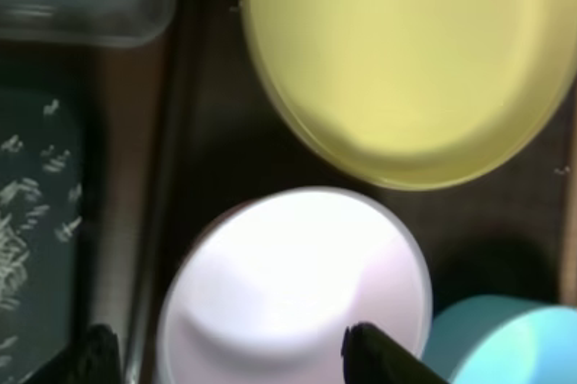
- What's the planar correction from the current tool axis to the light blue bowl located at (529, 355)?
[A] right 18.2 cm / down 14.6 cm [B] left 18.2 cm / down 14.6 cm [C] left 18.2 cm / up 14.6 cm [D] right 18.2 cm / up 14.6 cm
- [A]
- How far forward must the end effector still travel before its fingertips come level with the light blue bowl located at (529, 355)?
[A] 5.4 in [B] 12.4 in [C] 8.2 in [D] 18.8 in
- [A]
